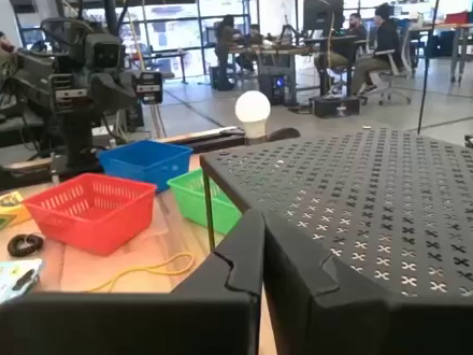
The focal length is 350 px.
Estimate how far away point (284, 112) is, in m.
4.48
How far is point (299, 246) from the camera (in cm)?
7.8
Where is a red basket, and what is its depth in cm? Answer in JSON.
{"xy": [99, 225], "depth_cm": 41.1}
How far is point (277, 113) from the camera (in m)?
4.43
